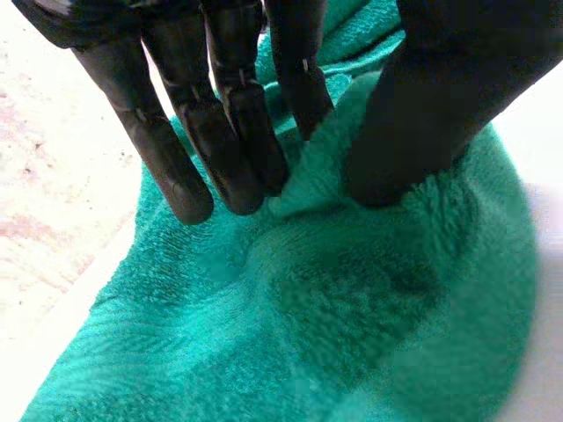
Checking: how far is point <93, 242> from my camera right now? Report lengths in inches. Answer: roughly 21.0 inches
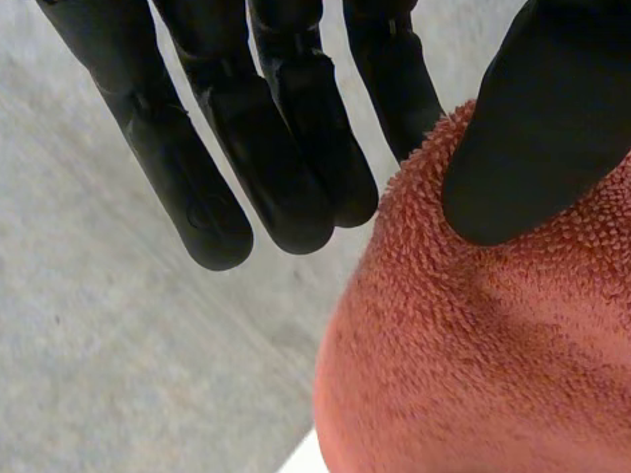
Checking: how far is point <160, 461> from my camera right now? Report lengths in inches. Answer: roughly 24.3 inches
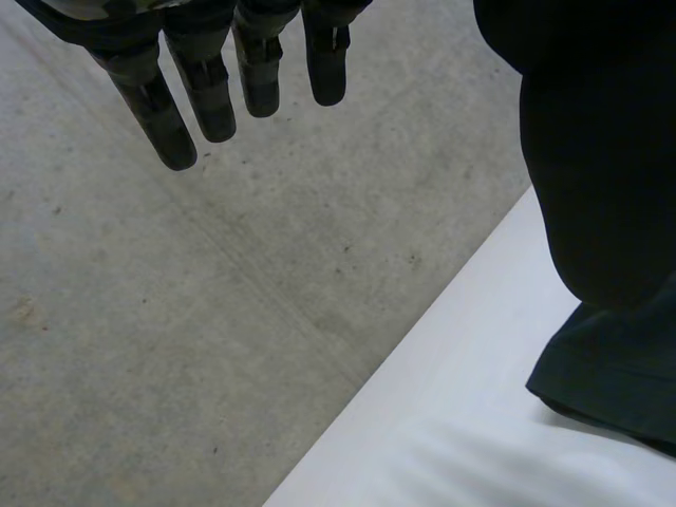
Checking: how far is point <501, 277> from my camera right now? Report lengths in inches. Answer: roughly 21.7 inches
